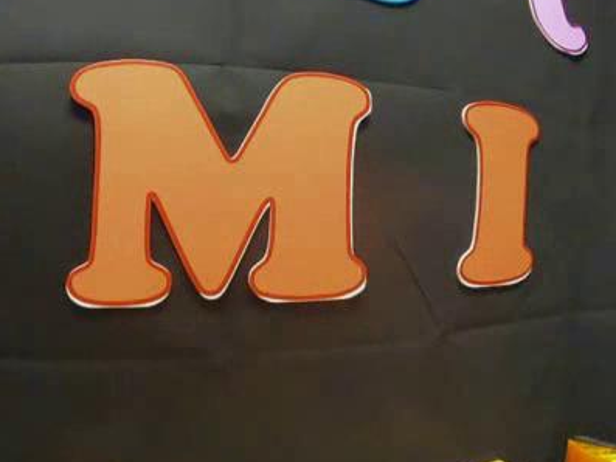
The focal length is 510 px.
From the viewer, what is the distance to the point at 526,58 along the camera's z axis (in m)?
0.764

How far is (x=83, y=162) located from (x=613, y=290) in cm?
97.0

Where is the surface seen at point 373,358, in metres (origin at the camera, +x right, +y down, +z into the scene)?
(0.097, 0.207, 0.691)

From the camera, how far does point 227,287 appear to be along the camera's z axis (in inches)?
24.21

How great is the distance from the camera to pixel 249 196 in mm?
611

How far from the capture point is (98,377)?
1.870 feet

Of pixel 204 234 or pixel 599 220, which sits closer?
pixel 204 234

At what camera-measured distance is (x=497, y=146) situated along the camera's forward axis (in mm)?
737

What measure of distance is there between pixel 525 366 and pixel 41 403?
77.6 cm

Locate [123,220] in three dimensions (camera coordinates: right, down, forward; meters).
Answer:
(-0.219, -0.014, 0.564)

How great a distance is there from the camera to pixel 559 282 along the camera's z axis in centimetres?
80.6

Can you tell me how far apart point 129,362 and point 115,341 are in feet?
0.117

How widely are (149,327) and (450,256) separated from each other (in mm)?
442

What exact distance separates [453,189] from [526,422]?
52.6 cm

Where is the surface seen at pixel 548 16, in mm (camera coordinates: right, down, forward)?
(466, -453, 778)

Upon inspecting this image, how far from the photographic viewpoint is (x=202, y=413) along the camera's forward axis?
2.027 ft

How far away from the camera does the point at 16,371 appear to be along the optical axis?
534mm

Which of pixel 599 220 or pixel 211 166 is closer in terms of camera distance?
pixel 211 166

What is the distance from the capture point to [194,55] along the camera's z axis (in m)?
0.594

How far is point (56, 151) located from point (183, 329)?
0.982 feet
